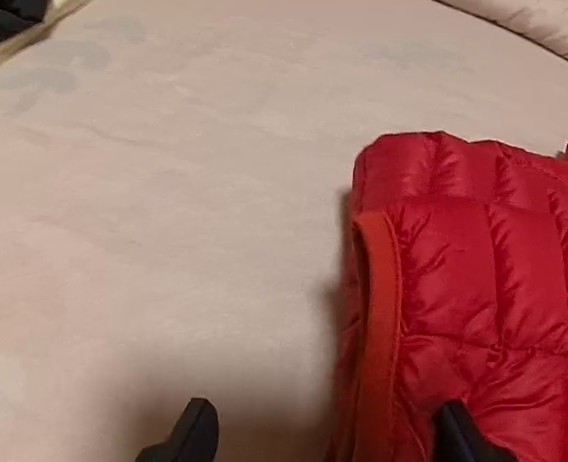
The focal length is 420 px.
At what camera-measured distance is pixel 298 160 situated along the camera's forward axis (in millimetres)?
227

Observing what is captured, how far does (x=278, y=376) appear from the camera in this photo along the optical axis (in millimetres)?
151

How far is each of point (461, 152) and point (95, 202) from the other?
0.557ft

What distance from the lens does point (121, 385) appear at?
141 mm

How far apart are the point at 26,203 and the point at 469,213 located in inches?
8.02

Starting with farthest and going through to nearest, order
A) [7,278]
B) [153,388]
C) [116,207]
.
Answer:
[116,207]
[7,278]
[153,388]

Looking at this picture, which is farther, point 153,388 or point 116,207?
point 116,207

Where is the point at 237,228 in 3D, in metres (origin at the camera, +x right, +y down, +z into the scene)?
(-0.021, -0.001, 0.193)

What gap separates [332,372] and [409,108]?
200 mm

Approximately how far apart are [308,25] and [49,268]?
0.292 meters

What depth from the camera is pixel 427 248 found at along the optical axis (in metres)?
0.127

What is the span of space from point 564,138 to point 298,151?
24.9cm

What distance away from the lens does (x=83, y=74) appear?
0.266 m

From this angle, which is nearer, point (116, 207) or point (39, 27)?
point (116, 207)

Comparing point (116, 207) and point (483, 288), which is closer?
point (483, 288)

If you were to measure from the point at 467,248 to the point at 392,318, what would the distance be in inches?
1.62

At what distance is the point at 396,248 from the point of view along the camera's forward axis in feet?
0.398

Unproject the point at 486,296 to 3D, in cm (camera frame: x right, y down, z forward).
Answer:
(6.3, 1.9, 12.1)

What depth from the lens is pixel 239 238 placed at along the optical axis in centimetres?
18.9

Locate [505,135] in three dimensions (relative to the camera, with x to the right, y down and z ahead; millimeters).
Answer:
(162, -78, 283)

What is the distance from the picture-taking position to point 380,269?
0.386ft

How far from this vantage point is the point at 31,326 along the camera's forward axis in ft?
0.492

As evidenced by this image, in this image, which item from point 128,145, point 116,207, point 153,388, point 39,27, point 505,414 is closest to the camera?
point 505,414
